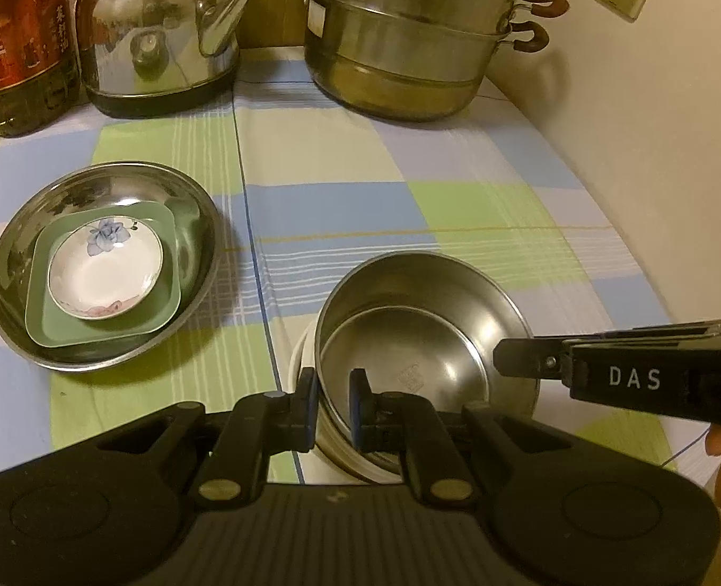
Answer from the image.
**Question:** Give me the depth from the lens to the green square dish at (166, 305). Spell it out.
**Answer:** Twenty-eight centimetres.

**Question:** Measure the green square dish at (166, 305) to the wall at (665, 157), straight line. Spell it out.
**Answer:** Fifty-eight centimetres.

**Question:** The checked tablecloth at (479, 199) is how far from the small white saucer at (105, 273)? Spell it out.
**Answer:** Thirty-nine centimetres.

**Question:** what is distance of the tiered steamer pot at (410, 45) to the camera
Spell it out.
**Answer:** Thirty-nine centimetres.

